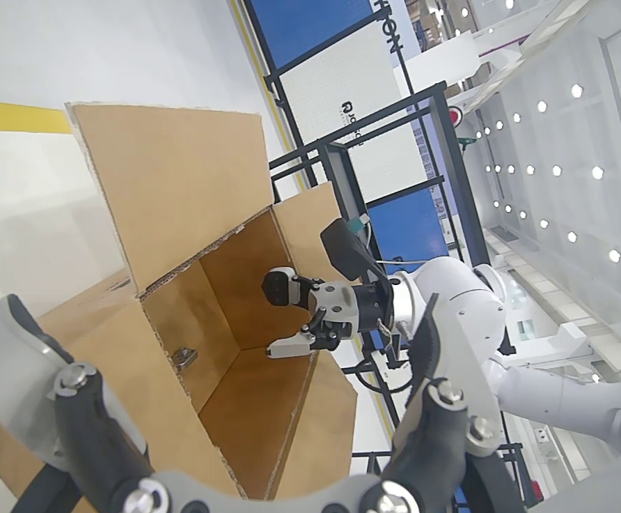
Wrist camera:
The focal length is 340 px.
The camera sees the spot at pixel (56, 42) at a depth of 1.14 m.
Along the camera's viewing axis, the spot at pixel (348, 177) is 1.25 m out.
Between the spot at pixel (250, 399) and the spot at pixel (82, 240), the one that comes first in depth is the spot at pixel (82, 240).
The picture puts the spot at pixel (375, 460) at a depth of 1.64 m.
